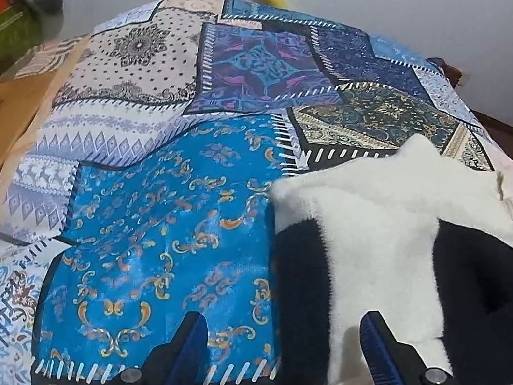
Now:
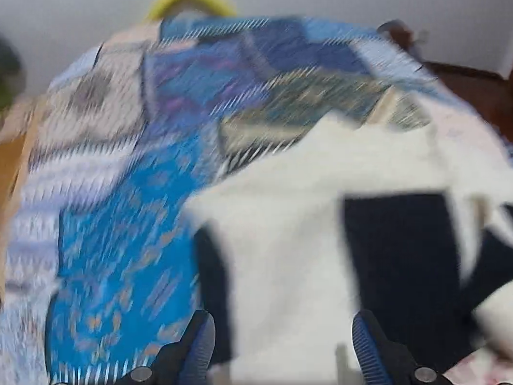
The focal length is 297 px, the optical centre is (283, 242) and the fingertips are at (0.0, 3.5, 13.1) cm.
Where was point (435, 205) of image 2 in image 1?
[507, 250]
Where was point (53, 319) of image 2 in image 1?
[52, 289]
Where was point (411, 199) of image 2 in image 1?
[487, 236]
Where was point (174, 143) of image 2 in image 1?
[237, 119]
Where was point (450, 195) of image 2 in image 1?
out of view
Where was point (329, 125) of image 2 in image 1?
[419, 146]
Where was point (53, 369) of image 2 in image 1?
[41, 351]
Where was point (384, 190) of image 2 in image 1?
[467, 223]
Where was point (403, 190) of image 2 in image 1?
[482, 228]
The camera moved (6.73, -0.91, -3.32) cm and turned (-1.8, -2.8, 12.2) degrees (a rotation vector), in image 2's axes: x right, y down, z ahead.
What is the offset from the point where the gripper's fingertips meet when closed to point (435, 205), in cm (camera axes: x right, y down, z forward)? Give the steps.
Same point in image 1: (507, 250)
Lens distortion: too large to triangulate
Depth ≈ 22.0 cm
Right of the camera ≈ 12.5 cm
Down from the camera ≈ -3.0 cm
From the fingertips = (right, down, depth) − fingertips = (12.5, -3.0, 22.0) − (0.0, 3.5, 13.1) = (12.5, -6.5, 8.9) cm
Between the fingers? no
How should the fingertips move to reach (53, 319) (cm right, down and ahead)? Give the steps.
Same point in image 1: (52, 289)
Lens distortion: too large to triangulate
Depth ≈ 22.6 cm
Right of the camera ≈ -23.2 cm
Down from the camera ≈ 7.7 cm
From the fingertips = (right, down, depth) − fingertips = (-23.2, 7.7, 22.6) − (0.0, 3.5, 13.1) = (-23.2, 4.2, 9.5) cm
Between the fingers? no
